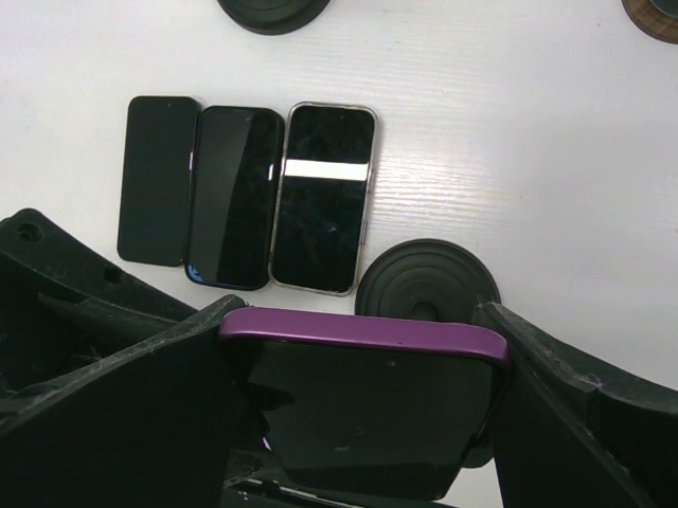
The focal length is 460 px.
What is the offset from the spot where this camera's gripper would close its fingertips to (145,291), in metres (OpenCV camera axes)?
(-0.082, -0.003, 0.031)

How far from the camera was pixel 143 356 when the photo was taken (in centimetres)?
9.2

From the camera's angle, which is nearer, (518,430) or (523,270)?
(518,430)

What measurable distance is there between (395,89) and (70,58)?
31.0cm

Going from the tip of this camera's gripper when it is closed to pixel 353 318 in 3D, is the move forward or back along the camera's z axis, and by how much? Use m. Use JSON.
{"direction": "back", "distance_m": 0.044}

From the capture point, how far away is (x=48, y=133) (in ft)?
1.468

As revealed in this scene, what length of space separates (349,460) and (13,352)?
12.3 cm

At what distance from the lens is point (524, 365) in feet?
0.323

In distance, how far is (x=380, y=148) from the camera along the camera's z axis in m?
0.365

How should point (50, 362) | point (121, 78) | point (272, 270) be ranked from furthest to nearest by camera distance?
point (121, 78), point (272, 270), point (50, 362)

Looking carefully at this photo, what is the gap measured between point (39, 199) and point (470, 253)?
1.321 feet

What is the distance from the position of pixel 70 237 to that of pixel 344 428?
128mm

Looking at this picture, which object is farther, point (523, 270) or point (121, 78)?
point (121, 78)

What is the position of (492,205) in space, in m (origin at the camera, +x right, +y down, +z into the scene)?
(0.118, -0.037, 0.343)

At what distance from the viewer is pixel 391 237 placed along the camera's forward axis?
1.193 feet

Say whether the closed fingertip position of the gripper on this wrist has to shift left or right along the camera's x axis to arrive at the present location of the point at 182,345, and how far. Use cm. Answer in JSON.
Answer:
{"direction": "left", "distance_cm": 4.1}

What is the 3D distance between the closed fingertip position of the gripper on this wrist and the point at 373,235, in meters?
0.222

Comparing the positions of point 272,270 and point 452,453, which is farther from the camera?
point 272,270

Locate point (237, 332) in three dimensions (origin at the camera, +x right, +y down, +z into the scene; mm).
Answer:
(-23, 18, 105)

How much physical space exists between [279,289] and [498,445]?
11.25 inches

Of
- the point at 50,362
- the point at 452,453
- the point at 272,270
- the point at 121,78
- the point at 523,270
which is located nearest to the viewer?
the point at 452,453

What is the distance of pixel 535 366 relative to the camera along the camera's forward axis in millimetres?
93

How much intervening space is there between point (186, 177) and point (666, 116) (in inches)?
14.89

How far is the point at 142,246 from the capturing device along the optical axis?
41.5cm

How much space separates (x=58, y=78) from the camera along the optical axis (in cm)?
44.4

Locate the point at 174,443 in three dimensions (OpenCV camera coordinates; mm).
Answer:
(-32, 37, 90)

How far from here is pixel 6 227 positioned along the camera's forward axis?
0.554 feet
